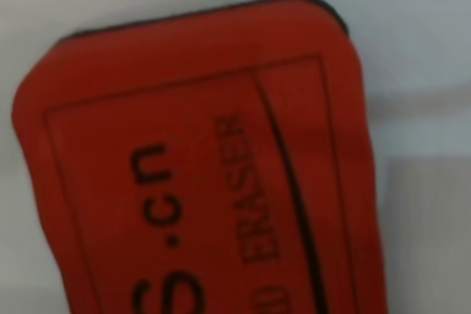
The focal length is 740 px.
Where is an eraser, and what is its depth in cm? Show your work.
Location: (202, 247)
Opposite edges: (59, 268), (377, 226)
Apparent size = √((377 − 59)² + (268 − 226)²) = 321 px
True size ≈ 5.4 cm
Depth = focal length × true size / apparent size = 740 × 5.4 / 321 = 12.4 cm
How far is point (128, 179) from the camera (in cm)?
11.8
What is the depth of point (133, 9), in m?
0.130
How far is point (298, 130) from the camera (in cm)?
11.5
